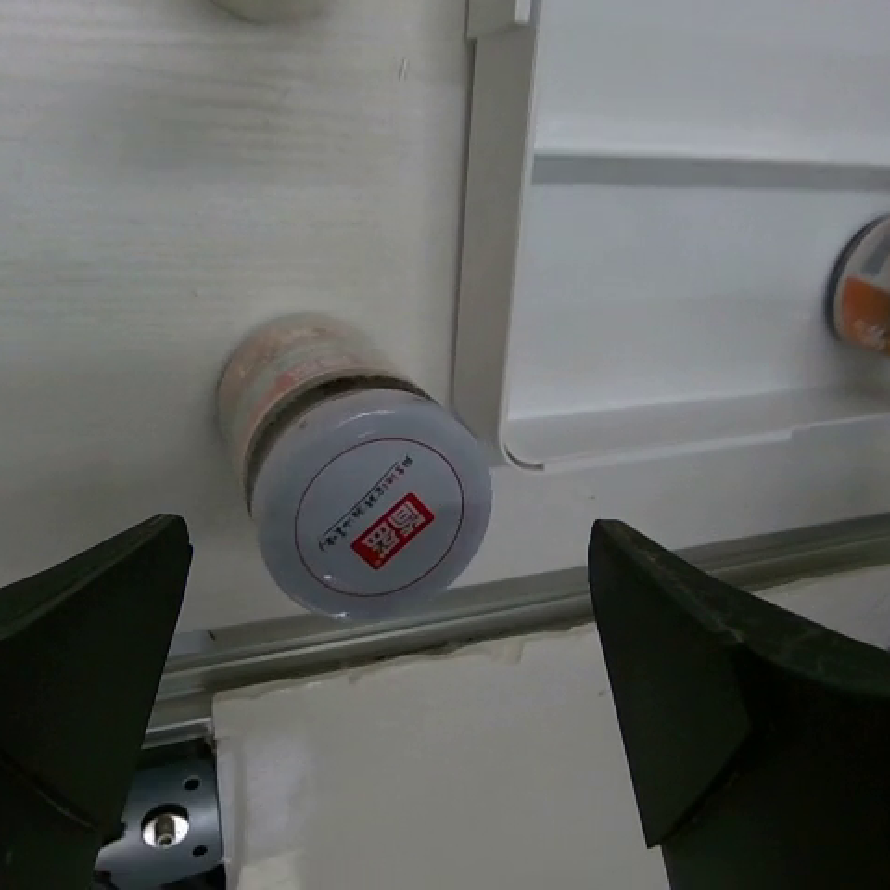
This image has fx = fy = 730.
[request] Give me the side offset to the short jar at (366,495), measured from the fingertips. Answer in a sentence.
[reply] The left/right gap between the gripper fingers and the short jar at (366,495) measures 0.6 centimetres left.
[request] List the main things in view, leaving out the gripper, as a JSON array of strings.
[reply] ["jar with a white lid and red logo", "white tray", "container with an orange label", "white wood-grain surface", "metal rail"]
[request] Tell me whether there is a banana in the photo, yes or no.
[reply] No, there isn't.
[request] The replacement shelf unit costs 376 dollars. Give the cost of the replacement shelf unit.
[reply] 376 dollars
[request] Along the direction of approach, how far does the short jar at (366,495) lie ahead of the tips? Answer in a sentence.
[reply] Ignoring sideways offset, the short jar at (366,495) is ahead of the fingertips along the tool axis by 2.3 centimetres.
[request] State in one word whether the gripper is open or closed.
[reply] Open
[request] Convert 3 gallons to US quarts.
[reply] 3 US gallons is equal to 12 US quarts.
